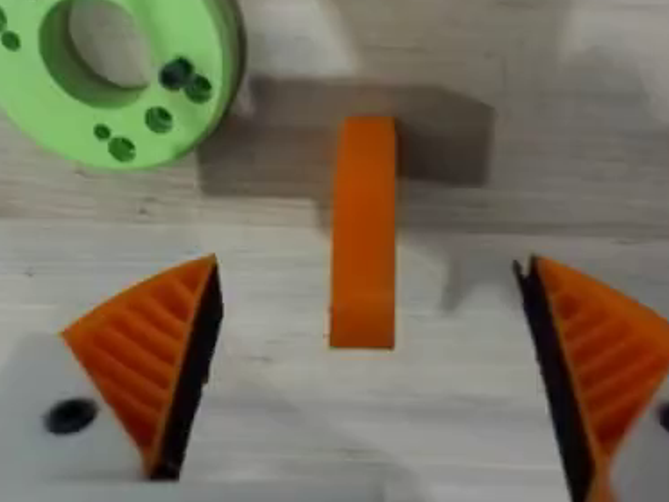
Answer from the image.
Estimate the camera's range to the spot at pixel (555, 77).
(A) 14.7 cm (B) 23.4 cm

(B) 23.4 cm

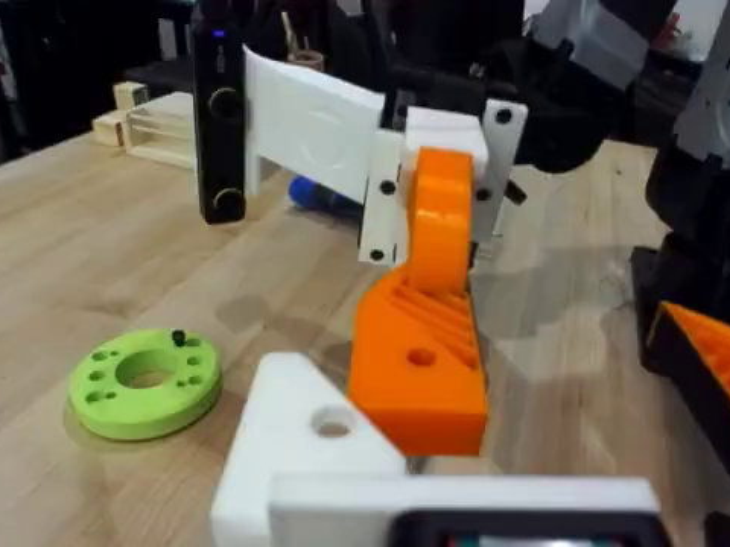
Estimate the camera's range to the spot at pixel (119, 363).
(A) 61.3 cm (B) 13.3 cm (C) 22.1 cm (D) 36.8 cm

(D) 36.8 cm

